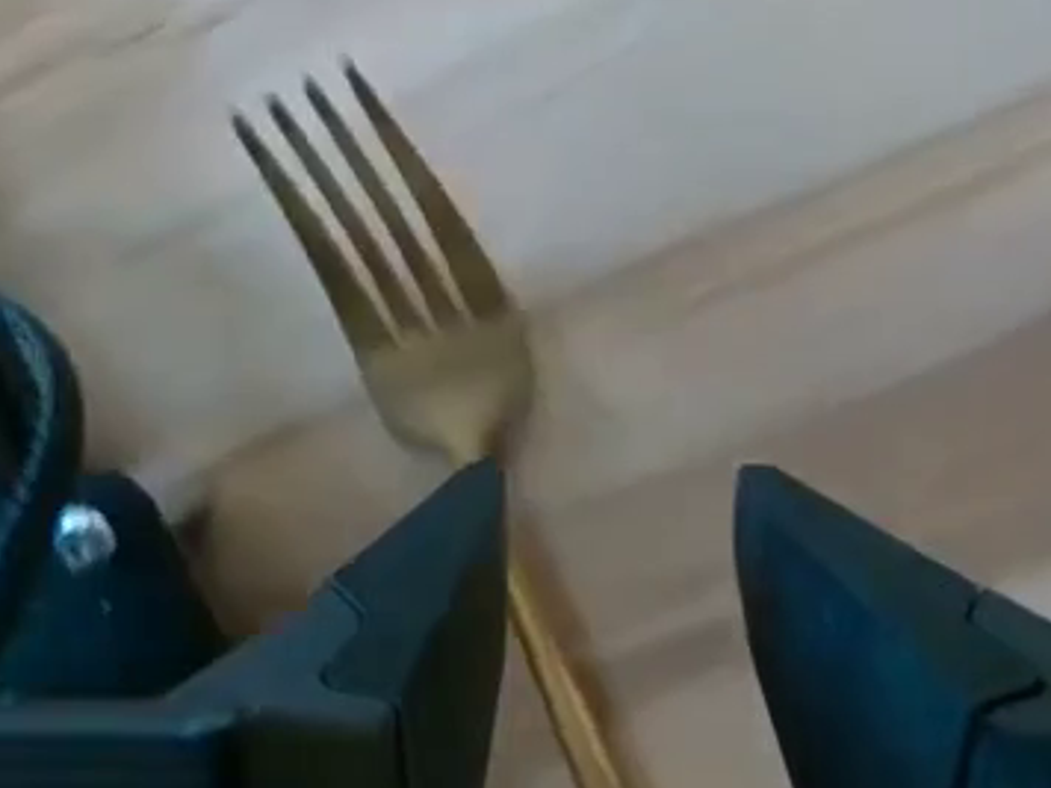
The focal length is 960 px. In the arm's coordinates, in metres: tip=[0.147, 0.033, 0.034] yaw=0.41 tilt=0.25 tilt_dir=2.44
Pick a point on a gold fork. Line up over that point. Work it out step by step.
Gold fork: at (447, 373)
Where the gripper would land: (648, 420)
Error right in the picture ≈ -0.034 m
Error up in the picture ≈ 0.008 m
Picture right, in the arm's axes = (cos(yaw), sin(yaw)) = (cos(0.41), sin(0.41)) = (0.917, 0.399)
Picture up, in the arm's axes = (-sin(yaw), cos(yaw)) = (-0.399, 0.917)
Move = error right · picture right + error up · picture up = -0.034 · (0.917, 0.399) + 0.008 · (-0.399, 0.917) = (-0.034, -0.006) m
Target = tip + move = (0.147, 0.033) + (-0.034, -0.006) = (0.113, 0.027) m
Distance to move = √((-0.034)² + (-0.006)²) = 0.035 m
Lined up to begin with (within 0.02 m)? 0.035 ≥ 0.02, so no
